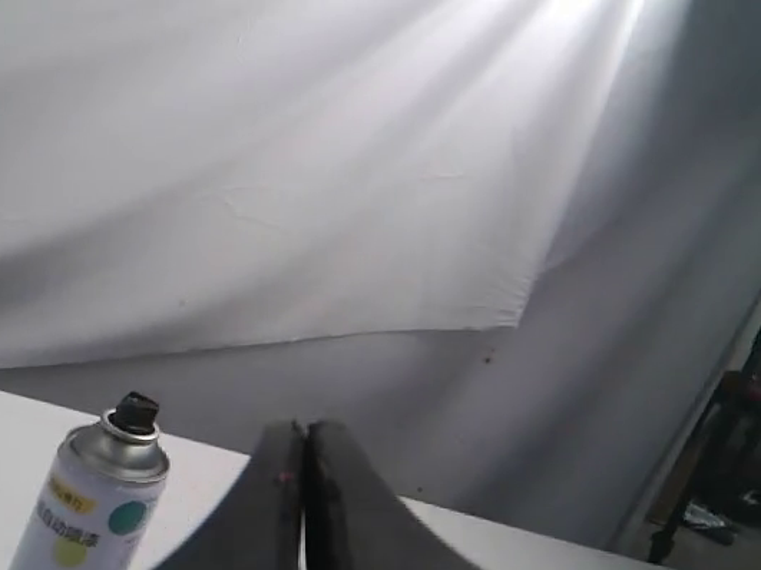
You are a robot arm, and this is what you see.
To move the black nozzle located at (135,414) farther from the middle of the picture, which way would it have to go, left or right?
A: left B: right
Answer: A
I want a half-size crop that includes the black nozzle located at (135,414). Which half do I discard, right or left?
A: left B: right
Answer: B
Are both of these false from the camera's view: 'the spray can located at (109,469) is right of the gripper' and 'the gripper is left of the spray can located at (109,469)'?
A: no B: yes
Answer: B
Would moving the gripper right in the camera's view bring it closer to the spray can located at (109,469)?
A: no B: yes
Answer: A
